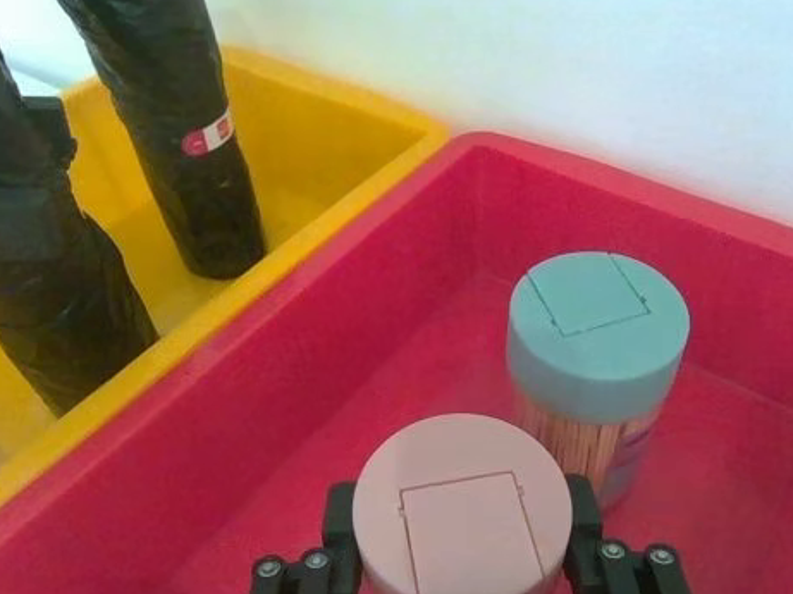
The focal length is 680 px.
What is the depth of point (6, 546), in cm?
16.6
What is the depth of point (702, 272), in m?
0.237
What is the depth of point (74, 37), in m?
0.399
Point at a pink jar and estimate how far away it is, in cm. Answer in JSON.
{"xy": [456, 527], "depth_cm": 14.0}
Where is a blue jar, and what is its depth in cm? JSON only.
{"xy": [597, 348], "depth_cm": 17.9}
